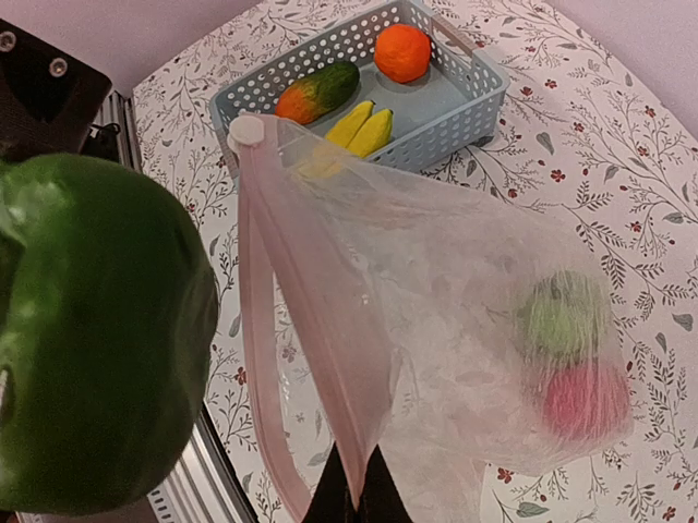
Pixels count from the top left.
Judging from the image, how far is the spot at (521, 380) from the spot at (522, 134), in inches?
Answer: around 11.0 in
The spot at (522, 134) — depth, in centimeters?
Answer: around 38.7 cm
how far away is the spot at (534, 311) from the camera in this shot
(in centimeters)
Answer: around 28.7 cm
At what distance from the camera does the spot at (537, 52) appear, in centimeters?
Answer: around 41.7 cm
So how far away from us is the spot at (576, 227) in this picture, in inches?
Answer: around 13.4 in
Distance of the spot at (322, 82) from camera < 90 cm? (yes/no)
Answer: yes
